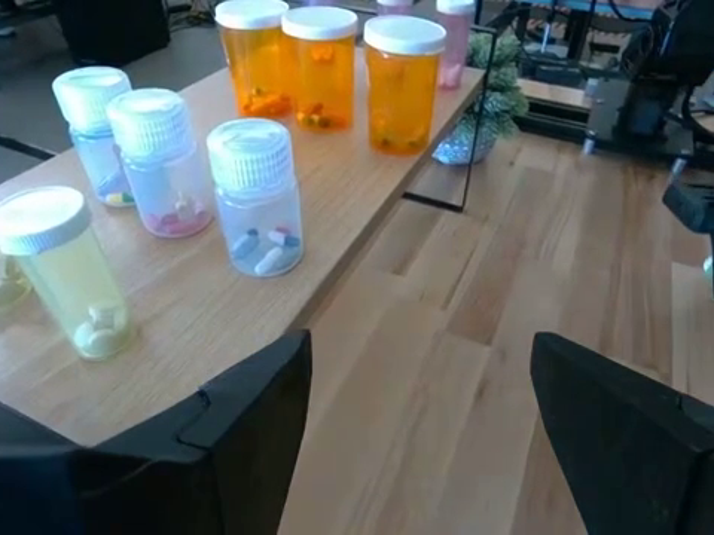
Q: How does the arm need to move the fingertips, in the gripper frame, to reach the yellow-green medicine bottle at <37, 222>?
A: 116 millimeters left, 20 millimeters up, 44 millimeters forward
